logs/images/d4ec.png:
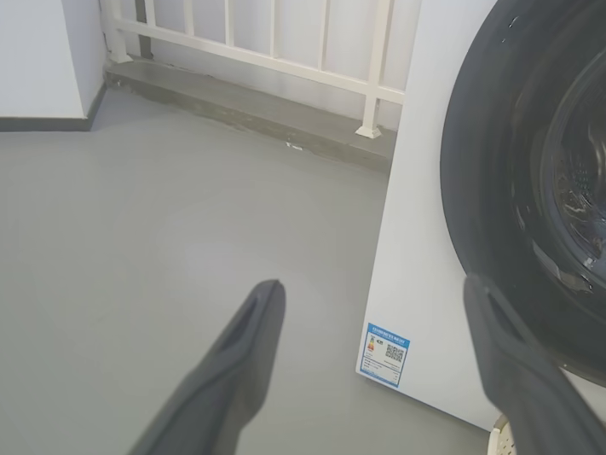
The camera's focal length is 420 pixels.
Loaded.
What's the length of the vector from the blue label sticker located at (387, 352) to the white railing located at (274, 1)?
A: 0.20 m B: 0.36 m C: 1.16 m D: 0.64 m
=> C: 1.16 m
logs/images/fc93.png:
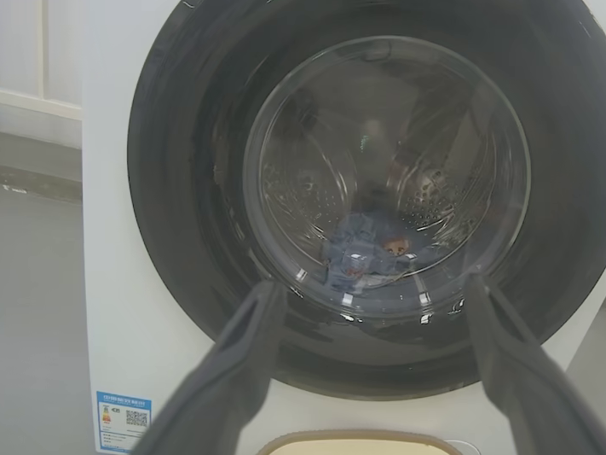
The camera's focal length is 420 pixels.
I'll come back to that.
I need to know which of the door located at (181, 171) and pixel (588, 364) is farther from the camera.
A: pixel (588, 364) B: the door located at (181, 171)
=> A: pixel (588, 364)
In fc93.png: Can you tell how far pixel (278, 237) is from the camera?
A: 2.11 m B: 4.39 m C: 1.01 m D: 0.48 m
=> D: 0.48 m
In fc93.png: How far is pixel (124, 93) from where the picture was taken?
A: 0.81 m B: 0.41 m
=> B: 0.41 m
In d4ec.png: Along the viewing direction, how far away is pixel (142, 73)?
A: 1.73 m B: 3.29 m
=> A: 1.73 m
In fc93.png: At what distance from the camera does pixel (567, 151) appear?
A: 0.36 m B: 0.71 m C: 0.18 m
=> A: 0.36 m
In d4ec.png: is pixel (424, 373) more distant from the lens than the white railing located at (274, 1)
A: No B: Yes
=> A: No
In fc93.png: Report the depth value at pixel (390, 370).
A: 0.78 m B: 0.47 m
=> B: 0.47 m
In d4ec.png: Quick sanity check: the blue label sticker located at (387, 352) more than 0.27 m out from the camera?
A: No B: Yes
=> B: Yes
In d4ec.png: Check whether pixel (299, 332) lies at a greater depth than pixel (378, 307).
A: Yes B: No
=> A: Yes
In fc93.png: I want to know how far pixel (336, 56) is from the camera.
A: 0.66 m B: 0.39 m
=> B: 0.39 m
